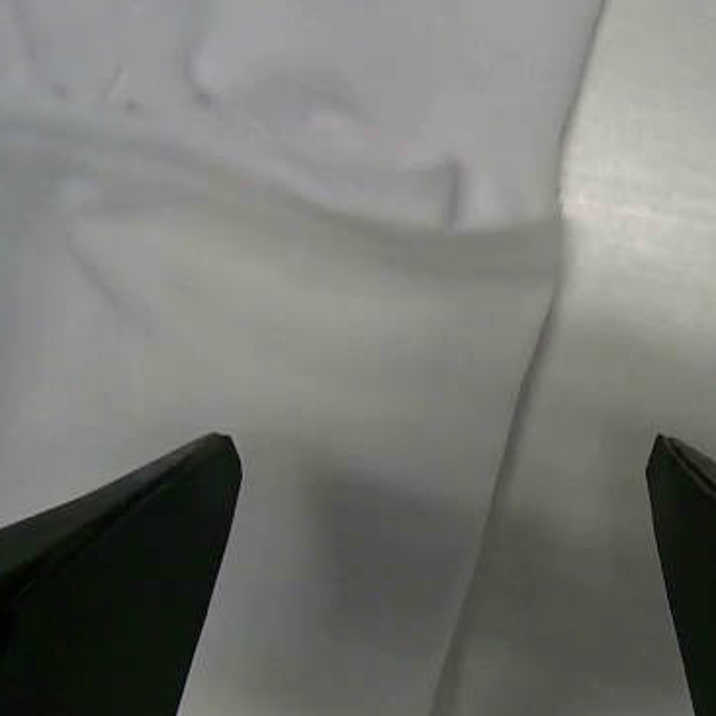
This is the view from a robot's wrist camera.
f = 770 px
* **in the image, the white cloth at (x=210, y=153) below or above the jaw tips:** above
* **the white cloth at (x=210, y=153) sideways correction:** 6.4 centimeters to the left
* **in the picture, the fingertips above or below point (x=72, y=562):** above
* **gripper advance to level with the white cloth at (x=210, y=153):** 9.1 centimeters
